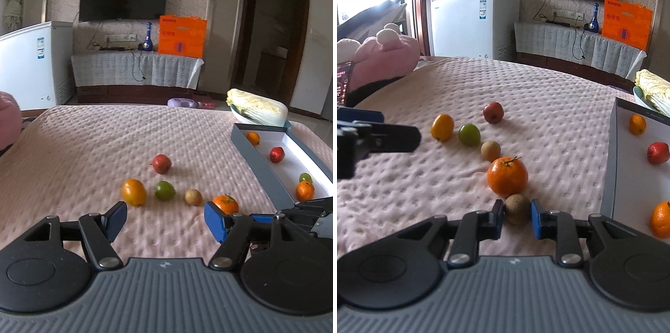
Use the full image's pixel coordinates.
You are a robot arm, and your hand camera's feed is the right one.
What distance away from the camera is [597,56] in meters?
1.291

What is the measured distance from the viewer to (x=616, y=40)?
3.652 feet

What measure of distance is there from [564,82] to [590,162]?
260 millimetres

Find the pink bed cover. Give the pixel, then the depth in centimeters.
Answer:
[551,102], 32.8 centimeters

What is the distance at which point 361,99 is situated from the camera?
0.357m

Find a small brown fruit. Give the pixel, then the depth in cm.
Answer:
(517, 209), 13.7 cm

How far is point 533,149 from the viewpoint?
0.793ft

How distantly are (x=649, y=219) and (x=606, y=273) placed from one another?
170mm

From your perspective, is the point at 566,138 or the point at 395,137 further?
the point at 566,138

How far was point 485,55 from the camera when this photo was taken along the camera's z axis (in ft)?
5.333

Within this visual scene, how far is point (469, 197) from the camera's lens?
191 millimetres

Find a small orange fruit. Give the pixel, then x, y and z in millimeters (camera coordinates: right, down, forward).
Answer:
(637, 124), at (214, -65, 244)

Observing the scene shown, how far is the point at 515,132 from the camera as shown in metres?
0.265

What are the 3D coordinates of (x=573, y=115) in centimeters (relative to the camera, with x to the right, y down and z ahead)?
(11.9, -8.7, 30.0)

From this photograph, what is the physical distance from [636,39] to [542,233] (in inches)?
67.97

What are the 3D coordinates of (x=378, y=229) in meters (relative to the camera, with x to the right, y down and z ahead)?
(-0.129, 0.065, 0.157)

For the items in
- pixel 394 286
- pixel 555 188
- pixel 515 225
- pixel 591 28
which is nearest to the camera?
pixel 394 286

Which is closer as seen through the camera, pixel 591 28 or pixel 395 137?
pixel 395 137

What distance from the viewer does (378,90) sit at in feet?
1.247

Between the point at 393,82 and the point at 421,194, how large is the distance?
381mm
